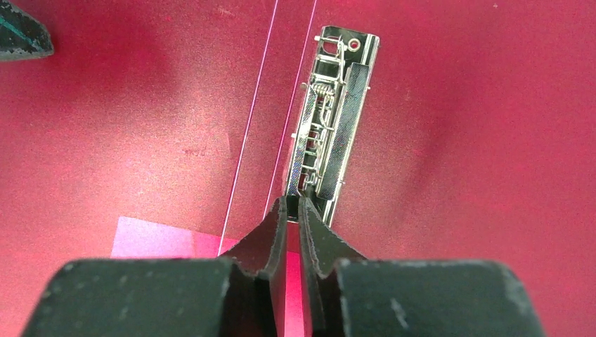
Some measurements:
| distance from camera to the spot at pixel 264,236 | 3.7 in. |
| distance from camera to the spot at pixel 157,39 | 5.6 in. |
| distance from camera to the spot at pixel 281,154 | 6.0 in. |
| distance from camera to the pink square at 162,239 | 6.1 in. |
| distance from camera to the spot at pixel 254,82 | 5.8 in. |
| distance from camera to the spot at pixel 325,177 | 6.1 in. |
